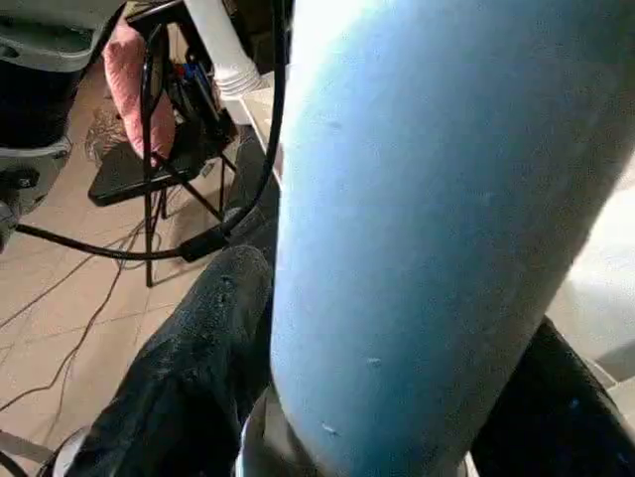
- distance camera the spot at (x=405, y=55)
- ~4.0cm
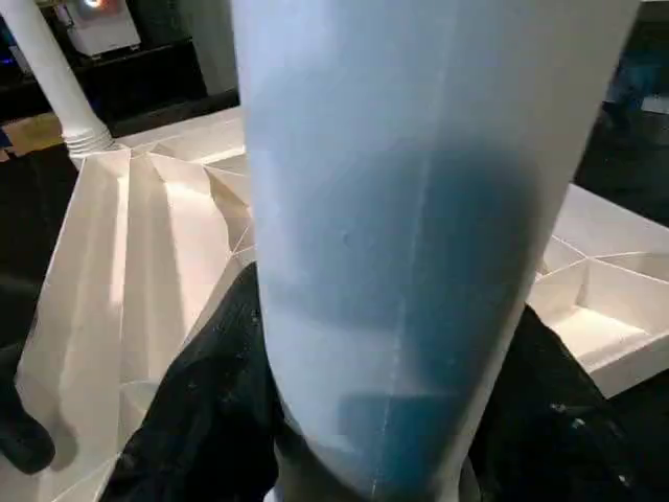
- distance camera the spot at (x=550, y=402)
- ~6.2cm
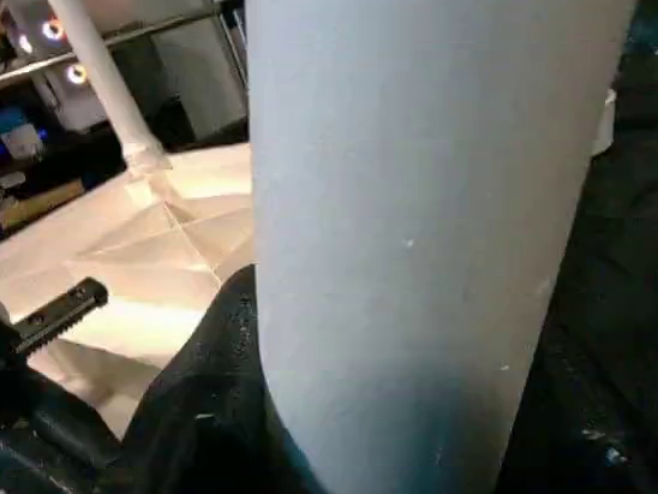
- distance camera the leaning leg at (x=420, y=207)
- ~4.8cm
